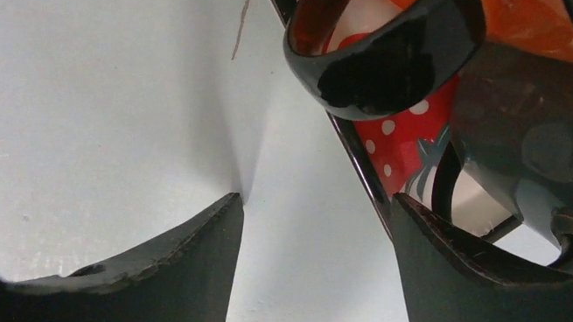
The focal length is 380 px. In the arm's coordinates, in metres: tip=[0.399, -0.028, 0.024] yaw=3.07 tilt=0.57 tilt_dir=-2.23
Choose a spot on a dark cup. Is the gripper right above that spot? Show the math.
Dark cup: pixel (555, 155)
Going straight down, the gripper lands at: (306, 185)
Error right in the image: about 0.052 m
Error up in the image: about 0.035 m
Image right, in the arm's axes = (cos(yaw), sin(yaw)) = (cos(3.07), sin(3.07)) = (-0.997, 0.072)
Image up, in the arm's axes = (-sin(yaw), cos(yaw)) = (-0.072, -0.997)
Move = error right * image right + error up * image up = 0.052 * (-0.997, 0.072) + 0.035 * (-0.072, -0.997) = (-0.054, -0.031) m
Target = tip + move = (0.399, -0.028) + (-0.054, -0.031) = (0.345, -0.059) m
Length of the move = sqrt((-0.054)^2 + (-0.031)^2) = 0.062 m
Lined up (within 0.02 m)? 0.062 >= 0.02, so no
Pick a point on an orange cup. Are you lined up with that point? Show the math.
Orange cup: pixel (547, 6)
Going straight down, the gripper lands at: (306, 185)
Error right in the image: about 0.010 m
Error up in the image: about 0.074 m
Image right, in the arm's axes = (cos(yaw), sin(yaw)) = (cos(3.07), sin(3.07)) = (-0.997, 0.072)
Image up, in the arm's axes = (-sin(yaw), cos(yaw)) = (-0.072, -0.997)
Move = error right * image right + error up * image up = 0.010 * (-0.997, 0.072) + 0.074 * (-0.072, -0.997) = (-0.015, -0.073) m
Target = tip + move = (0.399, -0.028) + (-0.015, -0.073) = (0.384, -0.101) m
Length of the move = sqrt((-0.015)^2 + (-0.073)^2) = 0.075 m
Lined up (within 0.02 m)? 0.075 >= 0.02, so no
